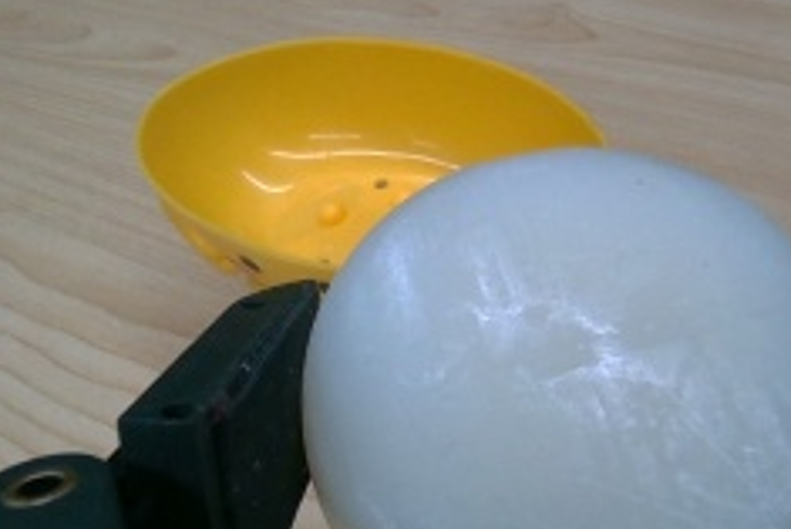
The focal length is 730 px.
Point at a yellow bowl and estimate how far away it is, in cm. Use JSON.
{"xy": [334, 153], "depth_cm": 21.4}
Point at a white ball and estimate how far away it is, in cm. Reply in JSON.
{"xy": [580, 412], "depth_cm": 7.2}
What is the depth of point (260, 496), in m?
0.07
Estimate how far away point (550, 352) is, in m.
0.07
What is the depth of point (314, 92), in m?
0.21
